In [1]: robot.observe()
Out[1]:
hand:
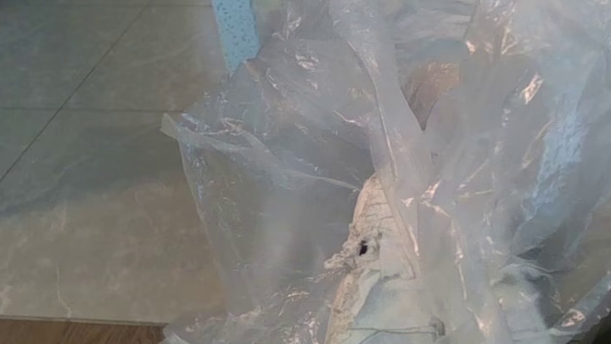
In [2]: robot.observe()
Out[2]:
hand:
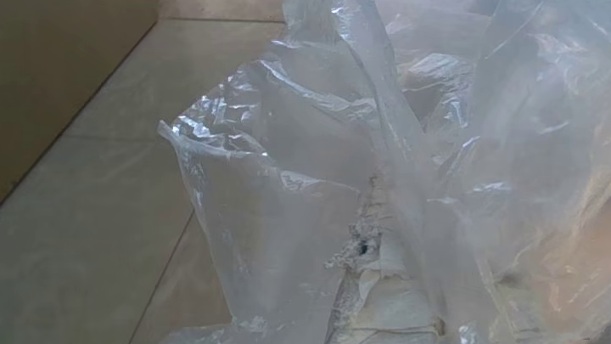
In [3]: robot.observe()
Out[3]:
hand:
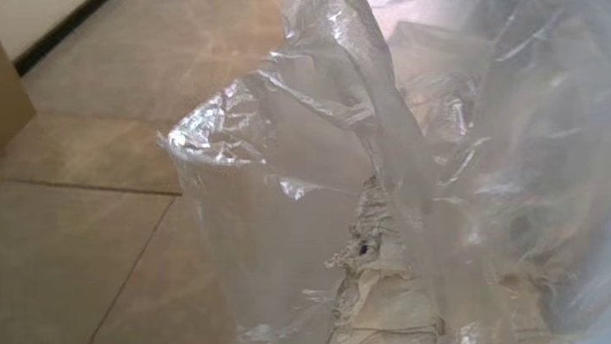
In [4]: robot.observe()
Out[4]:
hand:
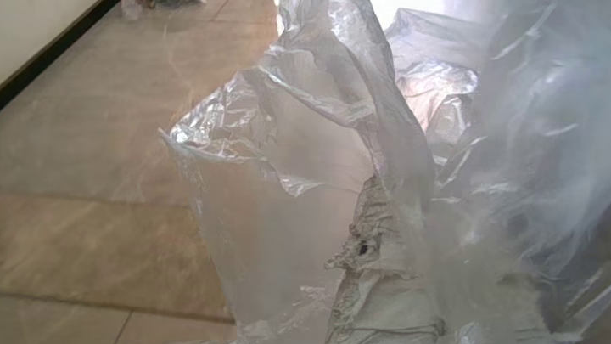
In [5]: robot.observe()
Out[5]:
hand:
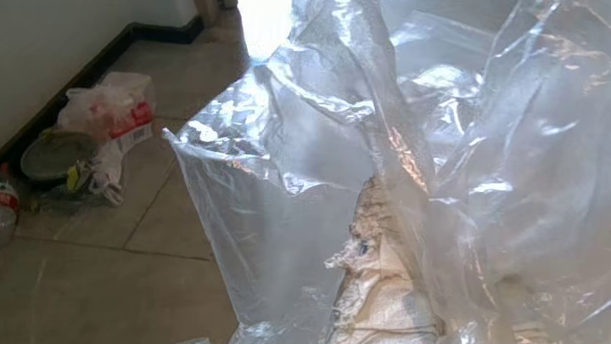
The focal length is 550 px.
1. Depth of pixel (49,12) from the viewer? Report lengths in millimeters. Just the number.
1359
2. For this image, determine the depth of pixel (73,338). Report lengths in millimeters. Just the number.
910
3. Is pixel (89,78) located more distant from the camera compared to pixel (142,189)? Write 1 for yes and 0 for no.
1
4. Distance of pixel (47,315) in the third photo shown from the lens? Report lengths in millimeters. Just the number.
956
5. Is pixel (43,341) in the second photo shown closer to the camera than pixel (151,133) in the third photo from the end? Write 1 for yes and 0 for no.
1
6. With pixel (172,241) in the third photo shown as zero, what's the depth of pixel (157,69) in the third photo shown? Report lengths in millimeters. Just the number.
508
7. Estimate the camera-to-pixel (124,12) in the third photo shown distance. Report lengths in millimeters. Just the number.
1875
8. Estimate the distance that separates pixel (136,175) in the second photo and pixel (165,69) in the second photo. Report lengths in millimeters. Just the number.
438
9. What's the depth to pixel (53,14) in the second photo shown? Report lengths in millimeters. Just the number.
1315
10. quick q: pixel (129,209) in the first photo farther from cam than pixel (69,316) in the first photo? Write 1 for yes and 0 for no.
1
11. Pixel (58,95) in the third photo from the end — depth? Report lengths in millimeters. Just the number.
1503
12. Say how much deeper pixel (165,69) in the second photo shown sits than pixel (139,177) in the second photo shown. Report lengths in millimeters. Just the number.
342
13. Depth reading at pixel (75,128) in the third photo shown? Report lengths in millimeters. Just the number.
1385
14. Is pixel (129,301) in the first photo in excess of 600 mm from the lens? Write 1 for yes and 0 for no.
1
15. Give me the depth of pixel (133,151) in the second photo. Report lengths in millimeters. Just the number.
1279
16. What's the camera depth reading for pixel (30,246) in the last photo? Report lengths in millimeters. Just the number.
1081
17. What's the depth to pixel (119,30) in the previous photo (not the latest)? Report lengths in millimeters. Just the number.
1768
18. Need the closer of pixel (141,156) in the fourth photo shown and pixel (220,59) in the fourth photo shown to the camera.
pixel (141,156) in the fourth photo shown
